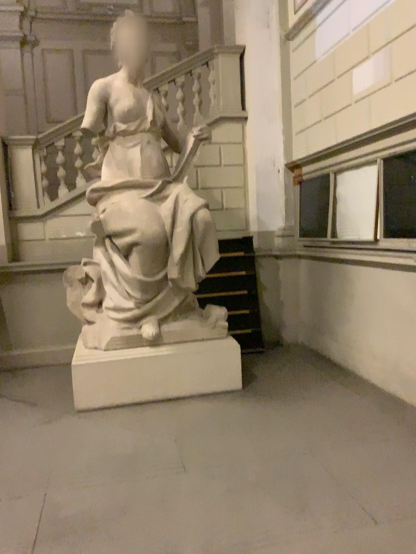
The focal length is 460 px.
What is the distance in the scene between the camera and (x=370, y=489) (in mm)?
2781

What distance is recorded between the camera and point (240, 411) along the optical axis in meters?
4.09

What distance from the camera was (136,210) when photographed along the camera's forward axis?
4105 millimetres

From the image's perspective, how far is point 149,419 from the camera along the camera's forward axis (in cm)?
399

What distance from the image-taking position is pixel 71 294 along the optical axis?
4.88m

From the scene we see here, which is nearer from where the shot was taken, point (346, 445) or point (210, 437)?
point (346, 445)

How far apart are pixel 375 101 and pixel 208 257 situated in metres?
2.04

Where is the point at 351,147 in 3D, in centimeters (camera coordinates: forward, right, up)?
(453, 141, 122)

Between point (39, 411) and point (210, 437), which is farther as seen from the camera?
point (39, 411)

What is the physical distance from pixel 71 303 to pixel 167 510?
2.74 metres

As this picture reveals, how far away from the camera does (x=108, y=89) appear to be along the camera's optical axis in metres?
4.45

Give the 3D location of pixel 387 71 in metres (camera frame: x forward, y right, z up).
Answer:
(3.94, 1.54, 1.71)

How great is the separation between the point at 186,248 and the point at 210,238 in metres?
0.25

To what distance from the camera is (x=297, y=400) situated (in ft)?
14.0

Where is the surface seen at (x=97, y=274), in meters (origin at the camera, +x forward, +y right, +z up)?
(4.62, -1.10, -0.04)

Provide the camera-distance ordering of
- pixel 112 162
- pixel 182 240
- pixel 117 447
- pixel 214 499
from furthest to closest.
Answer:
1. pixel 112 162
2. pixel 182 240
3. pixel 117 447
4. pixel 214 499

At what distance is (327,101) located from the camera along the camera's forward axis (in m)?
4.98

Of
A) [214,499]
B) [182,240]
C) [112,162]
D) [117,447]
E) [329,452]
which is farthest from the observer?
[112,162]

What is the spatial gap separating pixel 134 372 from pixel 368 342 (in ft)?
7.54

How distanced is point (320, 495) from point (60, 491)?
63.4 inches

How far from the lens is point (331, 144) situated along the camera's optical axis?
489cm

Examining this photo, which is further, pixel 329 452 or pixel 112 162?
pixel 112 162

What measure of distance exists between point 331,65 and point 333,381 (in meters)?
3.34
